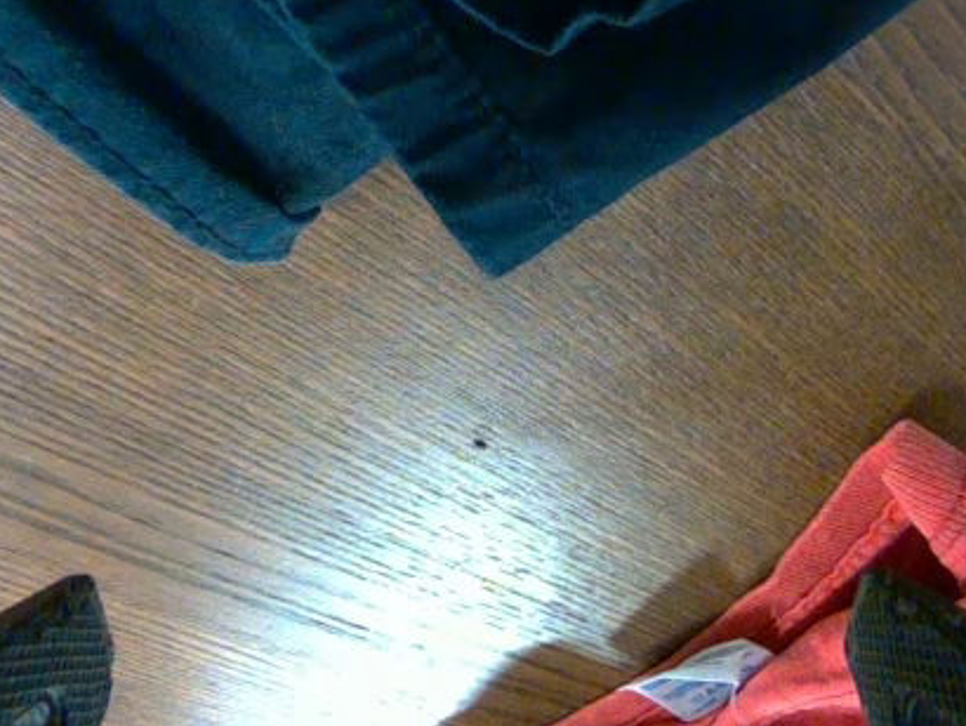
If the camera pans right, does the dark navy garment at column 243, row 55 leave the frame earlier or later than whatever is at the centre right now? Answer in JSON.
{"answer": "earlier"}

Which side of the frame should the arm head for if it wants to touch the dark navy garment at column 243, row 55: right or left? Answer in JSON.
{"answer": "left"}

